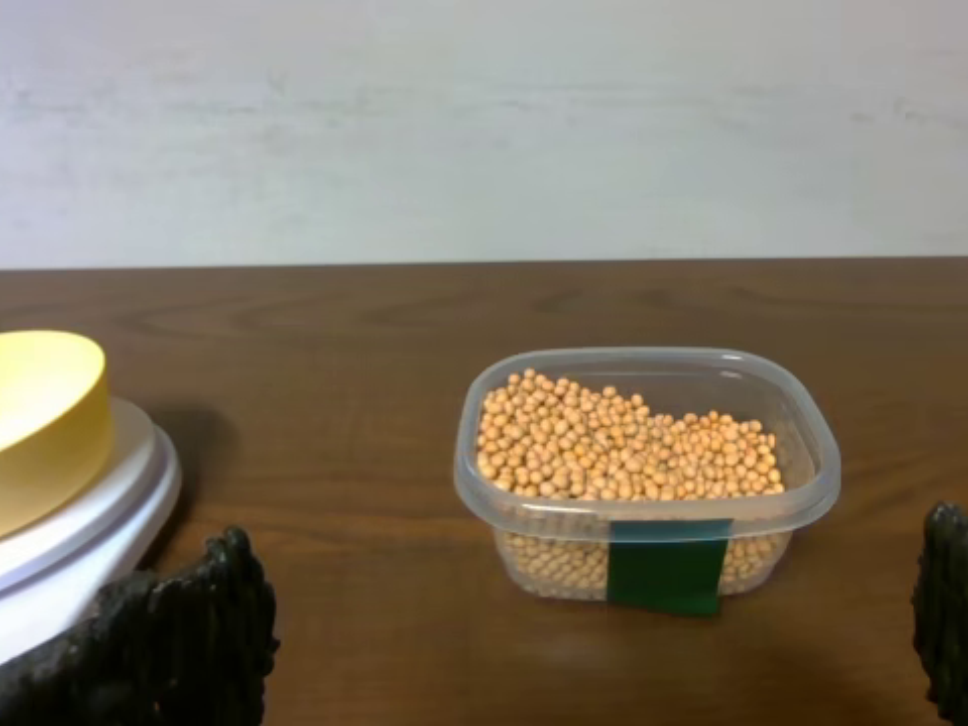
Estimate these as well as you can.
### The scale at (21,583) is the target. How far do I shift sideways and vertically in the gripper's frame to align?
23.0 centimeters to the left, 12.4 centimeters down.

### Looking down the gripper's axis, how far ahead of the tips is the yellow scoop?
Approximately 14.2 centimeters.

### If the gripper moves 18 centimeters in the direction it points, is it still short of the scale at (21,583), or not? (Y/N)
N.

